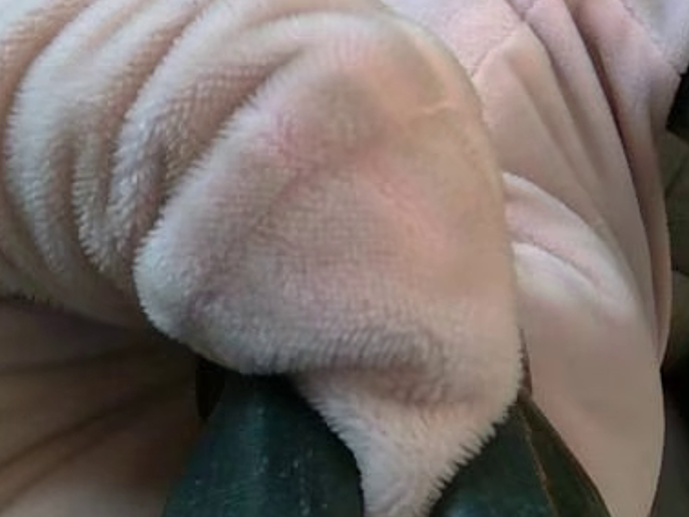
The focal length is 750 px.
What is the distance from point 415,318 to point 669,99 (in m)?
0.146

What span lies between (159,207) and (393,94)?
23mm

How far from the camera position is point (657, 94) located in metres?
0.180

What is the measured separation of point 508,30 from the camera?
0.568ft

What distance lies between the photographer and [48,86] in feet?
0.224

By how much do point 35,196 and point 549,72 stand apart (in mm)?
133

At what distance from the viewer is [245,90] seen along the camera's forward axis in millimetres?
64

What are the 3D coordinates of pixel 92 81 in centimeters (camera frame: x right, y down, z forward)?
(-2.3, -1.6, 6.6)

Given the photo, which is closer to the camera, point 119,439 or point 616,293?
point 119,439

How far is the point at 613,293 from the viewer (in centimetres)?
13.9

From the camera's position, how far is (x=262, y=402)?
63 millimetres

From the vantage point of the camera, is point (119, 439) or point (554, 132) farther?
point (554, 132)

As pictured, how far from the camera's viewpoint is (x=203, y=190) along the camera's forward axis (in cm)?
6.2

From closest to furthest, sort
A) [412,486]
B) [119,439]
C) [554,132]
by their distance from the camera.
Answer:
[412,486], [119,439], [554,132]

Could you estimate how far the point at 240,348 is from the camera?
6.3 centimetres

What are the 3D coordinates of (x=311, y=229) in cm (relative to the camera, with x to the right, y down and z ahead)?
(-0.3, -0.2, 6.1)

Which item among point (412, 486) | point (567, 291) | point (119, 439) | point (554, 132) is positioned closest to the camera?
point (412, 486)

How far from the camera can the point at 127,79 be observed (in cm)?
6.6

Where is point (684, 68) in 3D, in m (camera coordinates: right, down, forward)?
(0.078, -0.044, 0.175)

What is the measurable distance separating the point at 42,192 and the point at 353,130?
1.18 inches

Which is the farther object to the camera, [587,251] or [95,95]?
[587,251]
